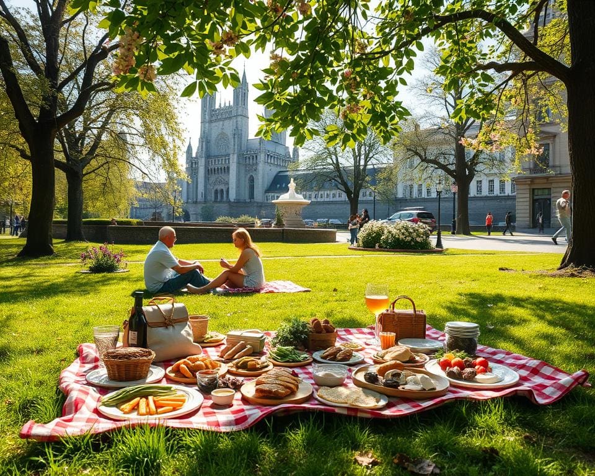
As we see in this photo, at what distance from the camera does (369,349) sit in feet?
14.2

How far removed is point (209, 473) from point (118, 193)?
28.2 meters

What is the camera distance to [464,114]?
938cm

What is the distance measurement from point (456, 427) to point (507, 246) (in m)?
19.1

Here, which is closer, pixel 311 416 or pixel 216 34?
pixel 311 416

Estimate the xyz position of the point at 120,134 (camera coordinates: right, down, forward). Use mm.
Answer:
(-8541, -5011, 21859)

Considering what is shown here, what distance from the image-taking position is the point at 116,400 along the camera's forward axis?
9.43 ft

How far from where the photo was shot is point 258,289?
8109 mm

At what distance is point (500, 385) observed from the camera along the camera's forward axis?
3295 millimetres

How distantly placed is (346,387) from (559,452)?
1345mm

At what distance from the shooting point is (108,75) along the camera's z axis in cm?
1728

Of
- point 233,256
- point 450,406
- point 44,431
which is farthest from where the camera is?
point 233,256

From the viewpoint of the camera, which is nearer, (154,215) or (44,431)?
(44,431)

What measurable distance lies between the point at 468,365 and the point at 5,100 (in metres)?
19.0

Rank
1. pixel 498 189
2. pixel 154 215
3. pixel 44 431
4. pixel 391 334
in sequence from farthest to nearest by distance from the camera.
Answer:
pixel 498 189 > pixel 154 215 > pixel 391 334 > pixel 44 431

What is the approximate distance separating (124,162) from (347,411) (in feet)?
76.0

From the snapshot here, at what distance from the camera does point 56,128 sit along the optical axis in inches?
572

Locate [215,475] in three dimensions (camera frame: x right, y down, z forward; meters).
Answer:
(-0.42, 1.22, 2.33)

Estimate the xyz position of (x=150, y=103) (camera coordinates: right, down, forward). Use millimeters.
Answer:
(-6293, -5763, 19359)

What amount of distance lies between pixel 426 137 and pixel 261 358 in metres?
34.0

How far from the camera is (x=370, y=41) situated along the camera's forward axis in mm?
7480

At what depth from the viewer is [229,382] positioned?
3.25 meters

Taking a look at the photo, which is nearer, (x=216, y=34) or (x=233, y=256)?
(x=216, y=34)
